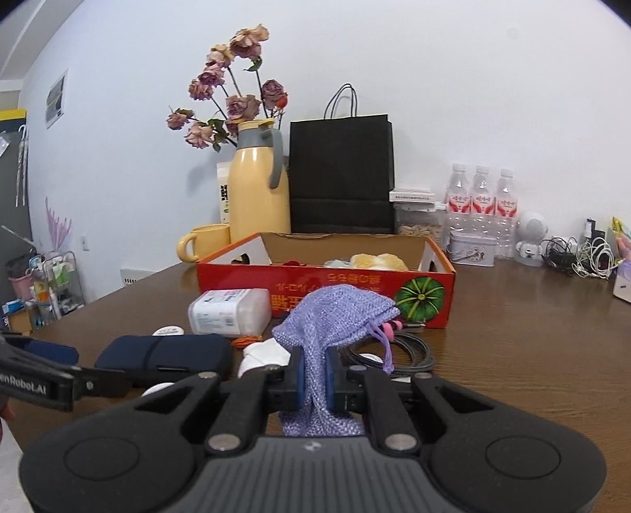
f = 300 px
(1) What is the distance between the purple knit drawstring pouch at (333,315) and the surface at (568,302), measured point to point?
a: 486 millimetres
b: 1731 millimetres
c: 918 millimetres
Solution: a: 486 millimetres
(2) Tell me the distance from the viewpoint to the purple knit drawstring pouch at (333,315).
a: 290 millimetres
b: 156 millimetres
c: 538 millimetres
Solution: b: 156 millimetres
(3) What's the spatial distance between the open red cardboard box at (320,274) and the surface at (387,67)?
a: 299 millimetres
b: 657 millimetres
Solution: b: 657 millimetres
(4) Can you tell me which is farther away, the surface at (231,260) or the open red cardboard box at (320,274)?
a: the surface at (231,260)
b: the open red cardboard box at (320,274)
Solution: a: the surface at (231,260)
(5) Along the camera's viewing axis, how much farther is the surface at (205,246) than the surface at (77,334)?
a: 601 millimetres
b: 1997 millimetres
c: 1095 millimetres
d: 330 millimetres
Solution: d: 330 millimetres
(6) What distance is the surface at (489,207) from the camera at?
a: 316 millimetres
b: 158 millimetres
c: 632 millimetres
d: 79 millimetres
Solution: c: 632 millimetres
